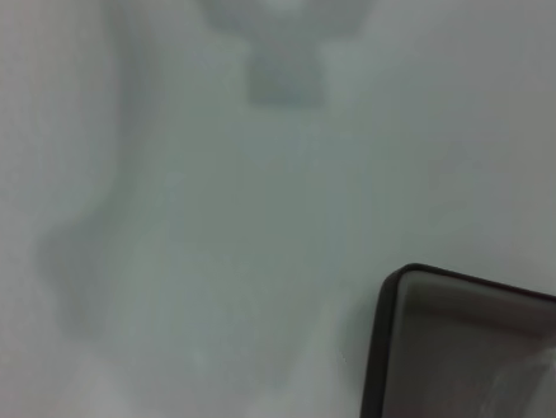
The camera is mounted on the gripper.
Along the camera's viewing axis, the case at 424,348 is 9.7 inches out.
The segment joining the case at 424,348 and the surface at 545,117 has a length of 4.0 inches.
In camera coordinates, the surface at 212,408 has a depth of 9.3 inches.
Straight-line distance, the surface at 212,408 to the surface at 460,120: 5.2 inches.
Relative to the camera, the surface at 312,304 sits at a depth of 9.8 inches.
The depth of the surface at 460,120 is 10.9 inches.
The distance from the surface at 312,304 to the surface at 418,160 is 2.5 inches.
